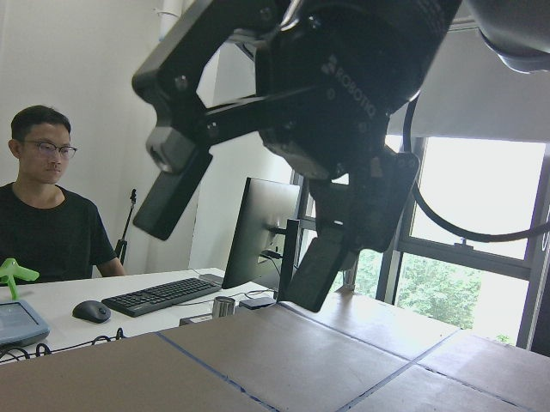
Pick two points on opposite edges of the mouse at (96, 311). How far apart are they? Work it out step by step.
Actual size ≈ 9.5 cm
Edge pixels: (75, 306), (110, 315)
Apparent size = √((110 - 75)² + (315 - 306)²) = 36 px
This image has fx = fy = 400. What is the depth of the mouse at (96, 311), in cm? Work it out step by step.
Distance from the camera = focal length × actual size / apparent size = 400 × 9.5 / 36 = 105.6 cm
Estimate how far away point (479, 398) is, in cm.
75.6
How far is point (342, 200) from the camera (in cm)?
29.5
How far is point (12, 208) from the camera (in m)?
1.375
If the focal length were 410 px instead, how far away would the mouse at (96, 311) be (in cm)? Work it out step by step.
Distance from the camera = focal length × actual size / apparent size = 410 × 9.5 / 36 = 108.2 cm
